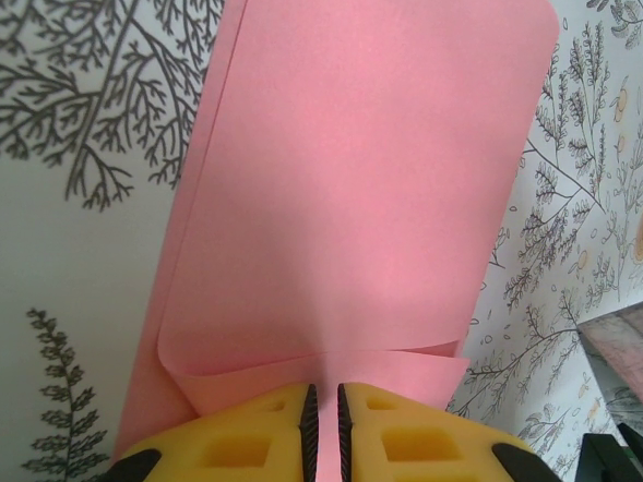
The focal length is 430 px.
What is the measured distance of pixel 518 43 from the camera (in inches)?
4.71

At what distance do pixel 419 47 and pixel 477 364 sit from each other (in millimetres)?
104

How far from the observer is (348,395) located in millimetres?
80

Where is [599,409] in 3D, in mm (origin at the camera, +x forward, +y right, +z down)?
(267, 176, 107)

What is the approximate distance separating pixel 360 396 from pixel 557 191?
4.78 inches

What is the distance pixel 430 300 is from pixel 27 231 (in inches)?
3.75

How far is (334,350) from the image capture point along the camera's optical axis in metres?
0.097

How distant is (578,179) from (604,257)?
0.066 meters

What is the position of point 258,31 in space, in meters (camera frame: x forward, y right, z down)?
(0.069, -0.010, -0.034)

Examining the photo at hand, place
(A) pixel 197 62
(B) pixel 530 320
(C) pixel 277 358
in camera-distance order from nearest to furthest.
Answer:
(A) pixel 197 62 < (C) pixel 277 358 < (B) pixel 530 320

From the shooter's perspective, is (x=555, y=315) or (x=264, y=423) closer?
(x=264, y=423)

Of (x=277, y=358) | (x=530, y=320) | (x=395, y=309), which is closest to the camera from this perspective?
(x=277, y=358)

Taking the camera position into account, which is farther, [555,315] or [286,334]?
[555,315]

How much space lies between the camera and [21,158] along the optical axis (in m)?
0.053

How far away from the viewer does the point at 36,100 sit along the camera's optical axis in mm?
52

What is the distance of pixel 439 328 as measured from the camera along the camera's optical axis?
0.124 metres

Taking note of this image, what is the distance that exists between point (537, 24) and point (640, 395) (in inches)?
4.03

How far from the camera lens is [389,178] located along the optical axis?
9.7 cm

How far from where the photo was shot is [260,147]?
74mm

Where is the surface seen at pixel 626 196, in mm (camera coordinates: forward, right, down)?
(212, 152, -22)

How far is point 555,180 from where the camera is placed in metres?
0.154

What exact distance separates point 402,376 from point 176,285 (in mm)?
72

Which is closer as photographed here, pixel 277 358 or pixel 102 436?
pixel 102 436
